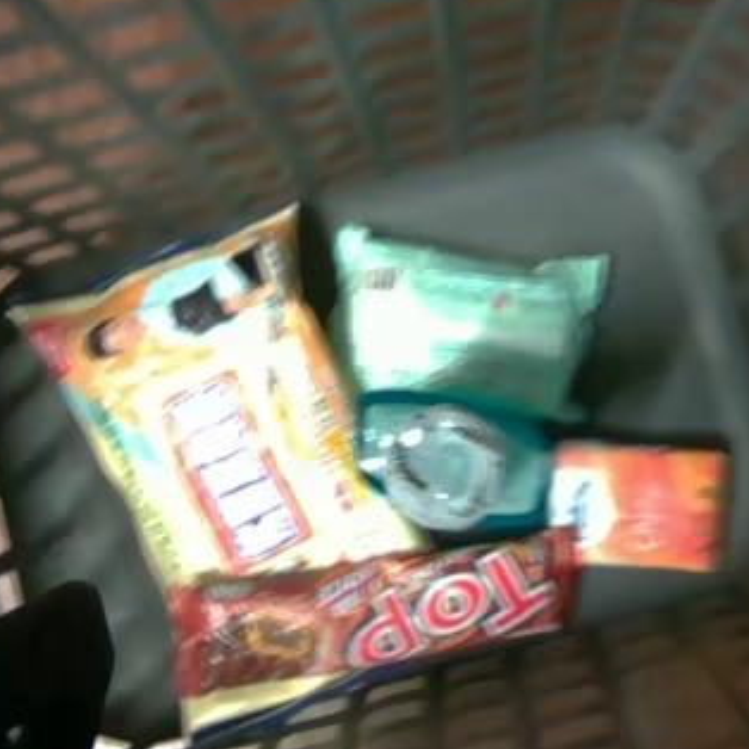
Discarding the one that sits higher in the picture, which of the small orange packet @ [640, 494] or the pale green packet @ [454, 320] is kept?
the small orange packet
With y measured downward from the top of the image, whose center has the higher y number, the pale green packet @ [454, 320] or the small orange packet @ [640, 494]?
the small orange packet
